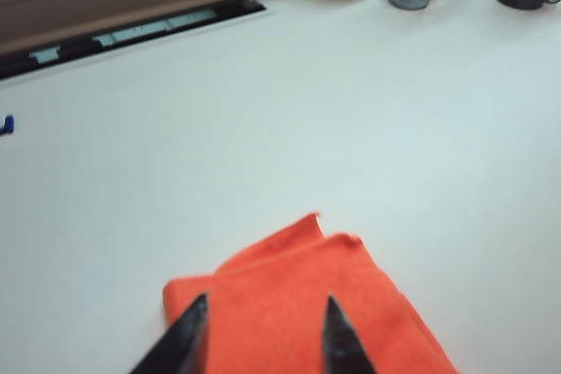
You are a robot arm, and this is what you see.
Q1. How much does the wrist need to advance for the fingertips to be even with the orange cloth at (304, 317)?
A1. Approx. 15.4 centimetres.

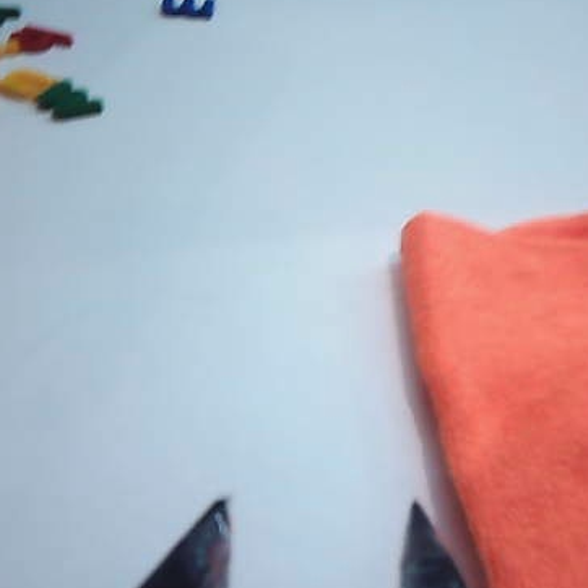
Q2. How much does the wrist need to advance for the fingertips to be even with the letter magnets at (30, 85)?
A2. Approx. 31.8 centimetres.

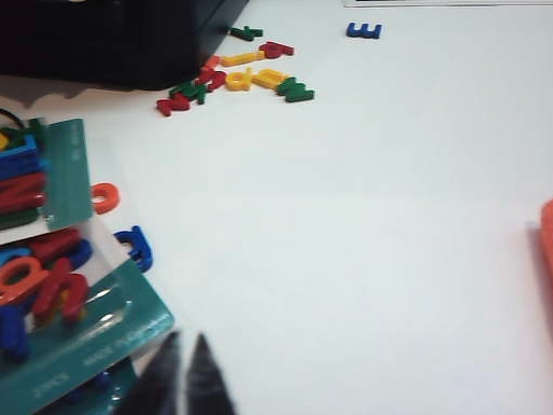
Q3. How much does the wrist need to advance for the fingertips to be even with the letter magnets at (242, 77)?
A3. Approx. 34.8 centimetres.

